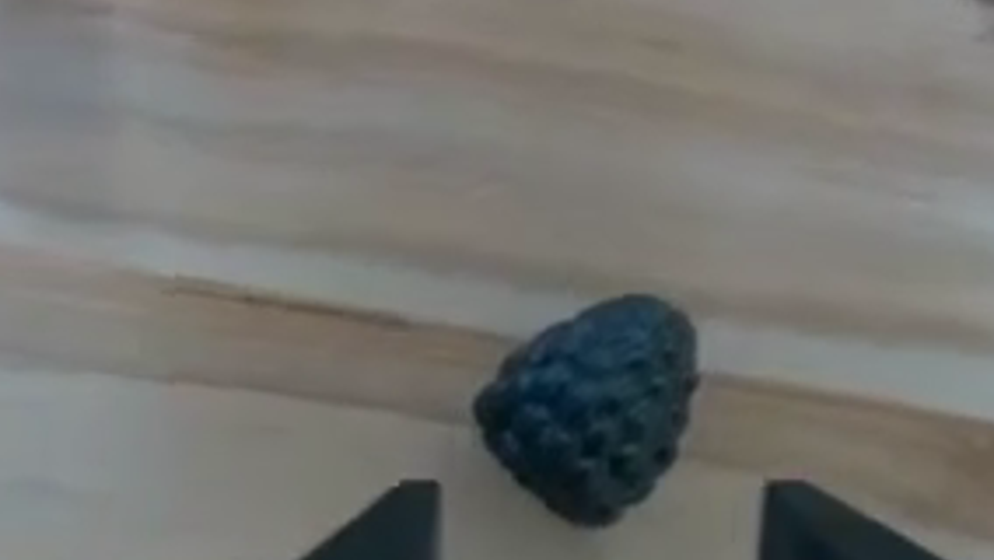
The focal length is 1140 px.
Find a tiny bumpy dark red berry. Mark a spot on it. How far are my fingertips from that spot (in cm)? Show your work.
Where the fingertips would meet: pixel (625, 540), depth ≈ 11.0 cm
Tiny bumpy dark red berry: pixel (589, 407), depth ≈ 12.3 cm
Ahead = object depth - fingertip depth = 12.3 - 11.0 = 1.3 cm
Right of the fingertips ≈ -0.3 cm
Down from the fingertips ≈ -1.2 cm
Straight-line distance = √(ahead² + right² + down²) = √(1.3² + (-0.3)² + (-1.2)²) = 1.8 cm
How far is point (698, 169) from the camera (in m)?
0.137
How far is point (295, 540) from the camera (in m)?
0.146
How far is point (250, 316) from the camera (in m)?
0.141
